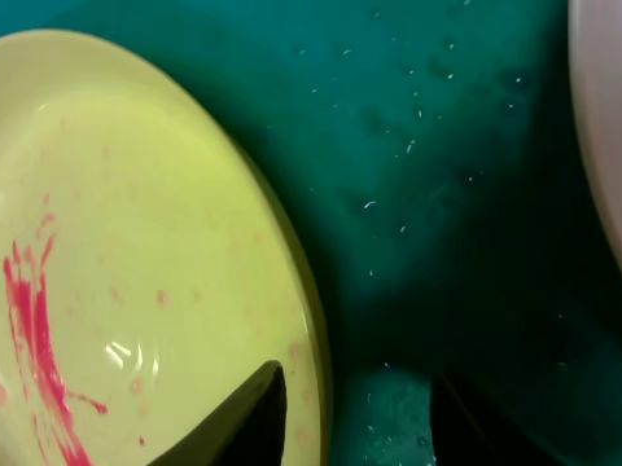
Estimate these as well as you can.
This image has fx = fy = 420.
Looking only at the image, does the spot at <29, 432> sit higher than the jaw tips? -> No.
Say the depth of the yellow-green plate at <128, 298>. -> 13.3 cm.
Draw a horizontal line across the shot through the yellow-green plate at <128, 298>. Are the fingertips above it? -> No.
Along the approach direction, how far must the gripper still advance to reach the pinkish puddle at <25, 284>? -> 5.9 cm.
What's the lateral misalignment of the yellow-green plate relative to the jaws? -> 7.2 cm to the left.
